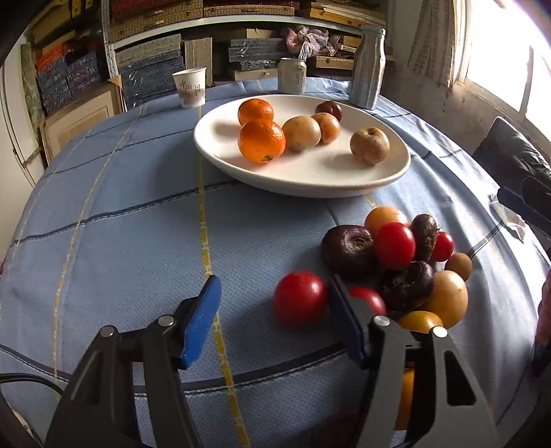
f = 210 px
Question: Quick check: width of the red fruit at [301, 293]?
Answer: 29 millimeters

Question: which is deeper the paper cup or the white plate
Answer: the paper cup

Question: Which is closer: the metal bottle at [370, 59], the red fruit at [301, 293]?
Answer: the red fruit

